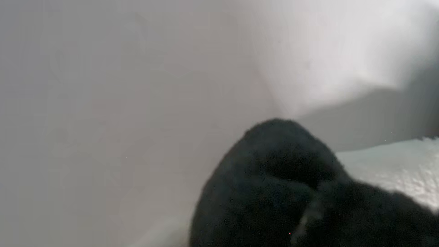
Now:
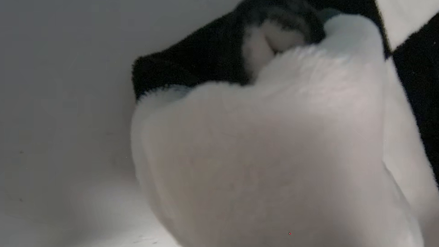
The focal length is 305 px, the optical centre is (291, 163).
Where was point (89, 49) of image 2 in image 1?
[392, 123]
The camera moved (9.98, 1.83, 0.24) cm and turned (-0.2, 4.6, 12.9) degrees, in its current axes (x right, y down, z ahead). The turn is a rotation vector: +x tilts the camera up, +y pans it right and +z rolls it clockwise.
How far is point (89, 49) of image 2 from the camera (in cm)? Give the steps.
Match in image 1: (392, 123)
Lens distortion: small, but non-square pixels can throw off triangulation
Depth by eye ≈ 11.4 cm
